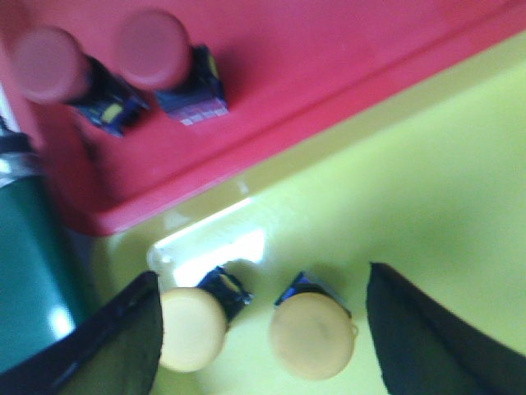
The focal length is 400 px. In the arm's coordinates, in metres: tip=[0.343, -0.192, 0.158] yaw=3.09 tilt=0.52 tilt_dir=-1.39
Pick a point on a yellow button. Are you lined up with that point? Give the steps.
Yellow button: at (313, 332)
Spot straight below the gripper: (299, 269)
Offset right in the picture ~ 0.010 m
Offset up in the picture ~ -0.024 m
Picture right, in the arm's axes = (cos(yaw), sin(yaw)) = (cos(3.09), sin(3.09)) = (-0.999, 0.052)
Picture up, in the arm's axes = (-sin(yaw), cos(yaw)) = (-0.052, -0.999)
Move = offset right * picture right + offset up * picture up = 0.010 * (-0.999, 0.052) + (-0.024) * (-0.052, -0.999) = (-0.009, 0.024) m
New position = tip + move = (0.343, -0.192) + (-0.009, 0.024) = (0.334, -0.168) m
Distance to move = sqrt((-0.009)**2 + 0.024**2) = 0.026 m
Lined up (within 0.02 m)? 0.026 >= 0.02, so no
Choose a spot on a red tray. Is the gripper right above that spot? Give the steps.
Red tray: at (304, 63)
Spot straight below the gripper: (299, 269)
Offset right in the picture ~ 0.008 m
Offset up in the picture ~ 0.133 m
Picture right, in the arm's axes = (cos(yaw), sin(yaw)) = (cos(3.09), sin(3.09)) = (-0.999, 0.052)
Picture up, in the arm's axes = (-sin(yaw), cos(yaw)) = (-0.052, -0.999)
Move = offset right * picture right + offset up * picture up = 0.008 * (-0.999, 0.052) + 0.133 * (-0.052, -0.999) = (-0.015, -0.132) m
New position = tip + move = (0.343, -0.192) + (-0.015, -0.132) = (0.328, -0.324) m
Distance to move = sqrt((-0.015)**2 + (-0.132)**2) = 0.133 m
Lined up (within 0.02 m)? 0.133 >= 0.02, so no
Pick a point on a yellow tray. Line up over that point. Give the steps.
Yellow tray: at (413, 185)
Spot straight below the gripper: (299, 269)
Offset right in the picture ~ 0.073 m
Offset up in the picture ~ 0.051 m
Picture right, in the arm's axes = (cos(yaw), sin(yaw)) = (cos(3.09), sin(3.09)) = (-0.999, 0.052)
Picture up, in the arm's axes = (-sin(yaw), cos(yaw)) = (-0.052, -0.999)
Move = offset right * picture right + offset up * picture up = 0.073 * (-0.999, 0.052) + 0.051 * (-0.052, -0.999) = (-0.076, -0.047) m
New position = tip + move = (0.343, -0.192) + (-0.076, -0.047) = (0.267, -0.239) m
Distance to move = sqrt((-0.076)**2 + (-0.047)**2) = 0.089 m
Already lined up (within 0.02 m)? 0.089 >= 0.02, so no
